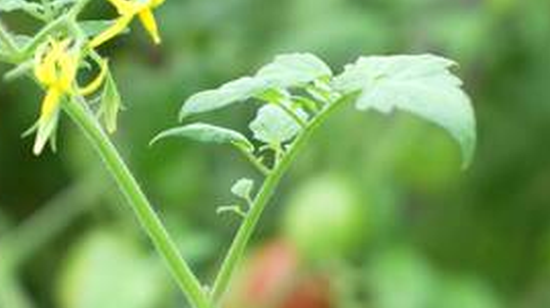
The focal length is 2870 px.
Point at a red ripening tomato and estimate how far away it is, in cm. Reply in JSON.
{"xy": [279, 288], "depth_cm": 105.2}
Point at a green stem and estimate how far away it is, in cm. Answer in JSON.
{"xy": [262, 200], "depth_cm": 56.3}
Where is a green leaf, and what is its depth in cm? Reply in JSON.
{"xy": [414, 92], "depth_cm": 54.6}
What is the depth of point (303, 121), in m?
0.568
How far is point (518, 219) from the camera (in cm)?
118.8
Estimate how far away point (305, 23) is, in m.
1.068
